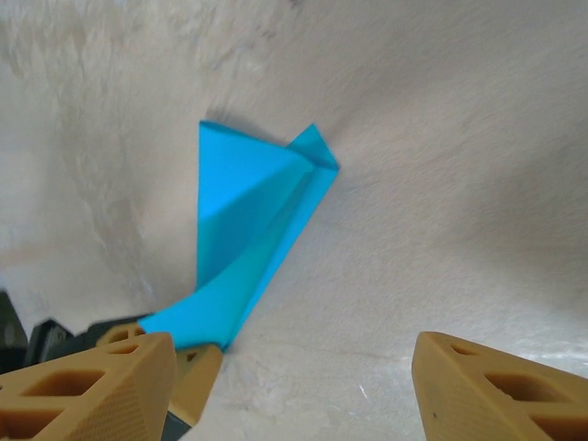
For the fingertips to be even with the plane @ (247,221), the arm must advance 8.6 cm.
To line the gripper up with the plane @ (247,221), it needs to move 2.3 cm left.
